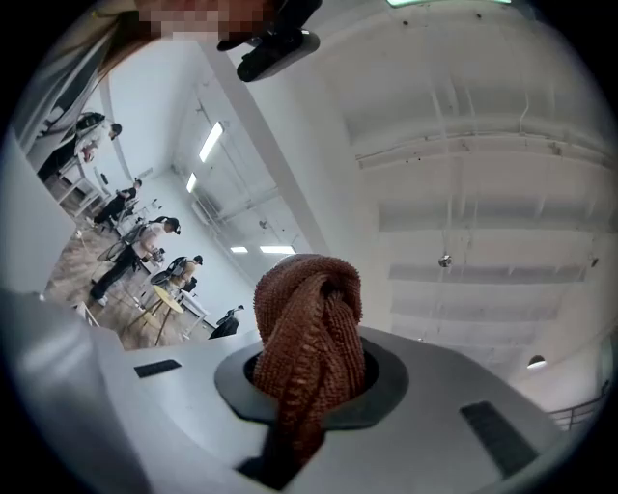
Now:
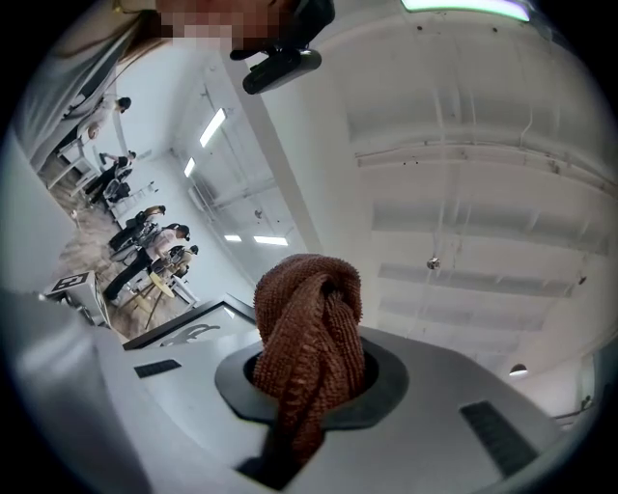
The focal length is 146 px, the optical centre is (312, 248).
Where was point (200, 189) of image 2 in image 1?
[203, 203]
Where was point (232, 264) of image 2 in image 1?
[240, 276]
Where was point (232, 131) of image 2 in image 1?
[230, 144]
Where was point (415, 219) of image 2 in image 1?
[422, 217]
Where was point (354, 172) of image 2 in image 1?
[357, 174]
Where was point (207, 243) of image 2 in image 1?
[214, 257]
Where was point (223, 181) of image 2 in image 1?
[226, 194]
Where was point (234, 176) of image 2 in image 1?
[236, 188]
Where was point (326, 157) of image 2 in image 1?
[328, 162]
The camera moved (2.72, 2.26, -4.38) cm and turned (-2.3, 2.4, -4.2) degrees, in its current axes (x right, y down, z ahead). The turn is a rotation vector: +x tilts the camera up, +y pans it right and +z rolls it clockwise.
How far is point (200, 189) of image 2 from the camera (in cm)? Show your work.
In image 1: (203, 203)
Lens distortion: too large to triangulate
Estimated depth ≈ 471.4 cm
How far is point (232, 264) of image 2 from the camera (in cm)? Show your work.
In image 1: (240, 276)
Lens distortion: too large to triangulate
Estimated depth ≈ 650.8 cm
